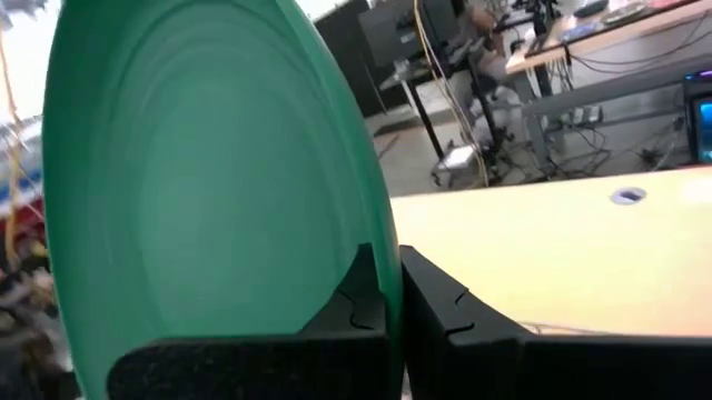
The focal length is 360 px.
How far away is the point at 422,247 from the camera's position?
115.4 cm

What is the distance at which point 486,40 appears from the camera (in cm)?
282.4

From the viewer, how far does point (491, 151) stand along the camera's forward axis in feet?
9.600

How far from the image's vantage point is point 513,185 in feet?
8.557

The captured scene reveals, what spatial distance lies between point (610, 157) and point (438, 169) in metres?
1.223

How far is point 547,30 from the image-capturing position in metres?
2.344

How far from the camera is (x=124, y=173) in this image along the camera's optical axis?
185 mm

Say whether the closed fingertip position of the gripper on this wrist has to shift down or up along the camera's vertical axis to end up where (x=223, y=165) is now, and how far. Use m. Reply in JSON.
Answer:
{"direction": "up", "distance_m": 0.035}

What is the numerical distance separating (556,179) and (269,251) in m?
2.626

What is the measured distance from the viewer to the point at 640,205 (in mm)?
879

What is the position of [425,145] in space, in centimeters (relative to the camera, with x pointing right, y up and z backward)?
(71.0, 64.3, -400.0)

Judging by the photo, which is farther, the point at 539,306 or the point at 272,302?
the point at 539,306

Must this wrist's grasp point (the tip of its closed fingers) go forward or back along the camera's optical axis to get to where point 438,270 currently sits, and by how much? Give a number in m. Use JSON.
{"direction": "back", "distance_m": 0.023}

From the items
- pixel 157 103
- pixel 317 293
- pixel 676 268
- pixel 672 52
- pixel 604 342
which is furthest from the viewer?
pixel 672 52

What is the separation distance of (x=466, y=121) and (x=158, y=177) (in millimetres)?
3031

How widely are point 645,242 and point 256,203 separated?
3.024 feet

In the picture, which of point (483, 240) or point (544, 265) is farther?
point (483, 240)

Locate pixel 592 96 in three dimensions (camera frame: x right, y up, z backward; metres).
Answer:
(1.380, 0.640, -2.135)

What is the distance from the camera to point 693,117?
1.676 metres

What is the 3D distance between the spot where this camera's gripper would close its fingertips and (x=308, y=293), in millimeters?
45

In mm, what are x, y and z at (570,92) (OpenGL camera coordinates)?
(1290, 683, -2212)

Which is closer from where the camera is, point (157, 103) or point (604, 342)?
point (604, 342)

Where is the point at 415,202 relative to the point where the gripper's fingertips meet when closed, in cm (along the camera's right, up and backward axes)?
(20.3, 1.9, -131.6)

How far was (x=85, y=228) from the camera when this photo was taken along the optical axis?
188 millimetres

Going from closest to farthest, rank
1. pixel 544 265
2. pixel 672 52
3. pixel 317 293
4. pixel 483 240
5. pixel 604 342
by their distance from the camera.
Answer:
pixel 604 342, pixel 317 293, pixel 544 265, pixel 483 240, pixel 672 52

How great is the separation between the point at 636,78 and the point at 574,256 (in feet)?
5.568
